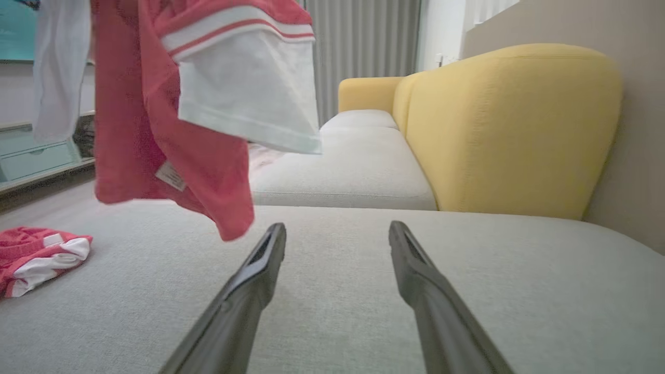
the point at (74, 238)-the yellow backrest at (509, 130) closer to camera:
point at (74, 238)
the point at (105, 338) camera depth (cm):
24.9
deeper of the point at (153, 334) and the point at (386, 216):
point at (386, 216)
